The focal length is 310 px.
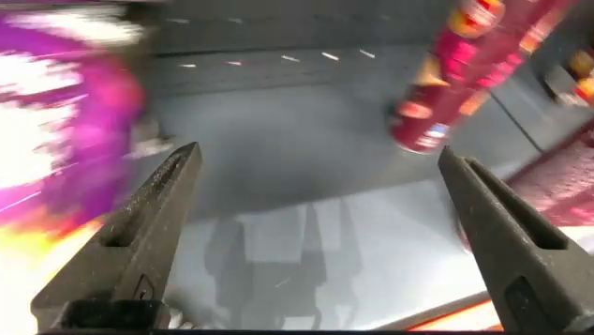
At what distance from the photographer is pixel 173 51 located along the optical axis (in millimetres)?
319

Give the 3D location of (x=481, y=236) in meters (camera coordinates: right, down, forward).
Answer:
(0.058, 0.021, 0.095)

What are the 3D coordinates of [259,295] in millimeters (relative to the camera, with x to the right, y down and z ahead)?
(-30, 104, 246)

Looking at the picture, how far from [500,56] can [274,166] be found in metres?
0.229

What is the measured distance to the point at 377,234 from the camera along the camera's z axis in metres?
0.296

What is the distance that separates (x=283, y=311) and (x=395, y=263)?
113 mm

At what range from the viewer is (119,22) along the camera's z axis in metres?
0.160

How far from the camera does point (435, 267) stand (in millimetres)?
286

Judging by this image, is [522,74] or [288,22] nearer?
[288,22]

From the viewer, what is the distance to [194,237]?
26.4cm

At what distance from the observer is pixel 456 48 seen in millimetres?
282

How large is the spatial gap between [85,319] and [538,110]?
0.591 meters

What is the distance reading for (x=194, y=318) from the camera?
0.750ft

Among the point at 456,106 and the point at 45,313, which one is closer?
the point at 45,313

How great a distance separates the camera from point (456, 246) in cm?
30.3

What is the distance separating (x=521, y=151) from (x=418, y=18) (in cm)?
22.2

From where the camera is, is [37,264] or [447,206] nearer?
[37,264]

